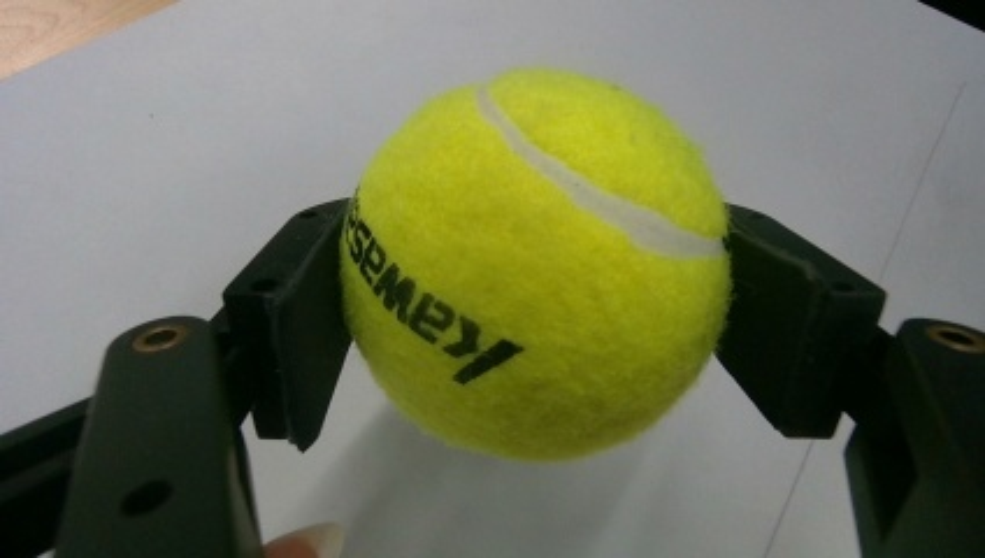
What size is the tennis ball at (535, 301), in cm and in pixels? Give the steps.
True span ≈ 6.2 cm
Edge pixels: (535, 70), (535, 459)
Span in pixels = 459 - 70 = 389 px
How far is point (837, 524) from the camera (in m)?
0.15
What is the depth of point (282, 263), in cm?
8.2
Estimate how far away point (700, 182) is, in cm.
7.8
